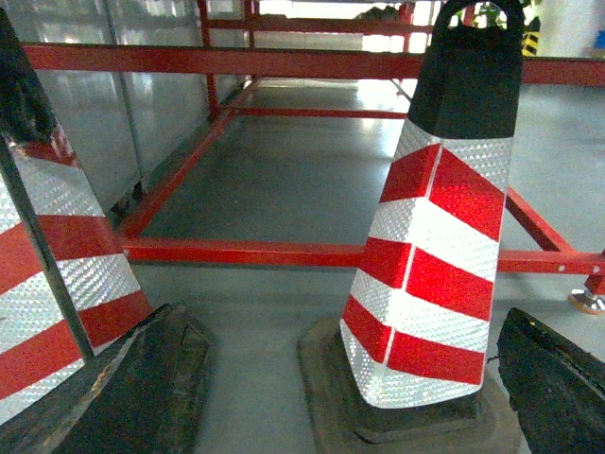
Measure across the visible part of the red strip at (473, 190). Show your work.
Physical size ~ 5.5 cm
Edge pixels: (457, 216), (482, 177)
Size in pixels = sqrt((482 - 457)**2 + (216 - 177)**2) = 46 px
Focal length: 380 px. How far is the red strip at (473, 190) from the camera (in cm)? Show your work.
Depth = focal length * physical size / size in pixels = 380 * 5.5 / 46 = 45.4 cm
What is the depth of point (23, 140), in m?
0.412
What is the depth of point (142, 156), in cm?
129.7
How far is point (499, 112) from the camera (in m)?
0.432
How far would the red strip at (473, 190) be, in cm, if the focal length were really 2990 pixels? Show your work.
Depth = focal length * physical size / size in pixels = 2990 * 5.5 / 46 = 357.5 cm
